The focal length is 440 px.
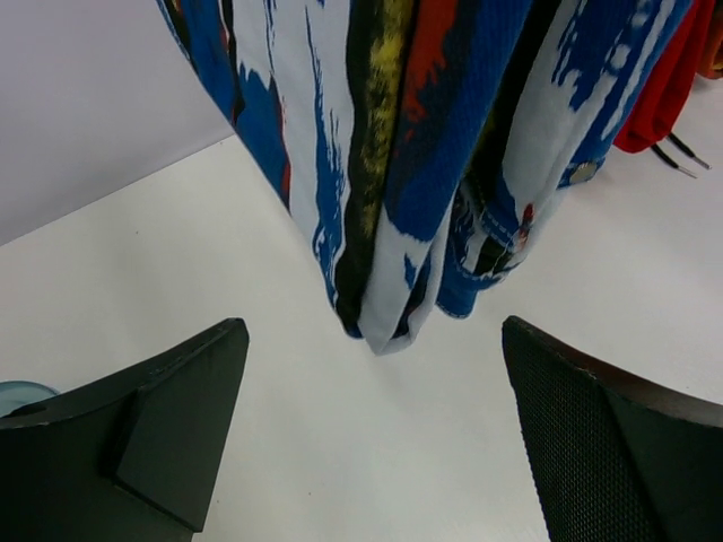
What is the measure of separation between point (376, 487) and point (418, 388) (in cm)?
8.3

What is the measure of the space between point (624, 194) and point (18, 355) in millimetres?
635

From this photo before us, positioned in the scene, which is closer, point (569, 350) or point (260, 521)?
point (569, 350)

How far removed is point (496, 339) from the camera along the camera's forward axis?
1.255ft

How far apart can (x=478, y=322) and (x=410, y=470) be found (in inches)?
5.40

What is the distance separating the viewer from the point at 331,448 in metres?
0.36

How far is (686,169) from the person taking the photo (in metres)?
0.44

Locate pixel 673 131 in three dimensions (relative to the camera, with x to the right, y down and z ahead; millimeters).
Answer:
(328, -150, 467)

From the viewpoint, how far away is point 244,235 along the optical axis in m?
0.48

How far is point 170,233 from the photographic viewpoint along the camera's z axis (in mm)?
499

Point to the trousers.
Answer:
[384, 147]

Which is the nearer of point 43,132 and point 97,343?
point 97,343

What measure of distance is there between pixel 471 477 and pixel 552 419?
0.847 feet

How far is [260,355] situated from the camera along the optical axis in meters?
0.41

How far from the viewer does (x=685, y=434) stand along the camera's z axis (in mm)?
61

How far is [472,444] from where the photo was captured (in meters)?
0.34

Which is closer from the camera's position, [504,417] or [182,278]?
[504,417]

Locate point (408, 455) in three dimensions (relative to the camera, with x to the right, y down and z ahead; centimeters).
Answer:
(3.2, 14.5, 34.6)
